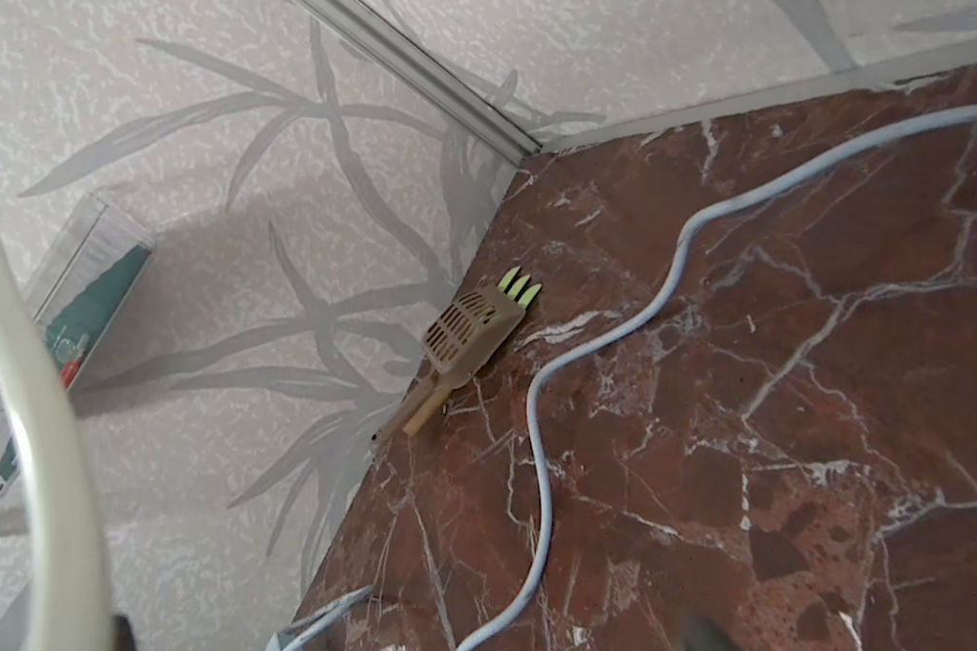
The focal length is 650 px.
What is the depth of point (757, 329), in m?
0.384
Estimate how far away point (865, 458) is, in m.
0.301
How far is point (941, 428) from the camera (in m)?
0.281
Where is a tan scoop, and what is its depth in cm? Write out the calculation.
Position in the image: (479, 320)
Edge pixels: (392, 424), (517, 273)
Span in the image = sqrt((517 - 392)^2 + (424 - 273)^2) = 196 px
Real span: about 18.8 cm
Depth = focal length * real span / span in the image = 650 * 18.8 / 196 = 62.3 cm
